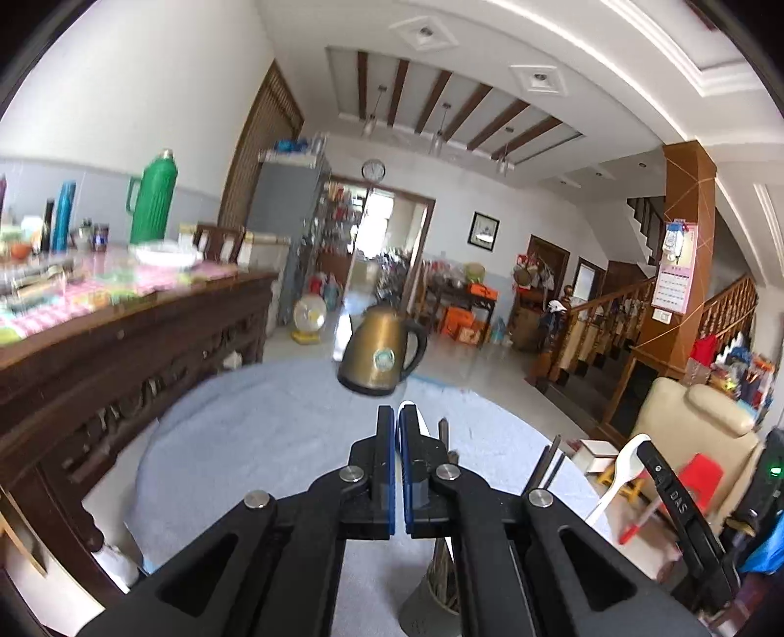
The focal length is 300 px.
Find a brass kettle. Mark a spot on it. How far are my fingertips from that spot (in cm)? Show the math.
Where the fingertips would meet: at (390, 414), depth: about 13.1 cm
Brass kettle: at (371, 368), depth: about 70.0 cm
Forward = object depth - fingertip depth = 70.0 - 13.1 = 56.9 cm
Right of the fingertips: about -4.5 cm
Down from the fingertips: about 3.9 cm
Straight-line distance = sqrt(forward^2 + right^2 + down^2) = sqrt(56.9^2 + (-4.5)^2 + 3.9^2) = 57.2 cm
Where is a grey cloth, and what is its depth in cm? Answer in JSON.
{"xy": [270, 428], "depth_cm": 48.5}
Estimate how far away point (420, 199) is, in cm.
440.8
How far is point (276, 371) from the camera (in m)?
0.704
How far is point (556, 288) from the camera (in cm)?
498.8
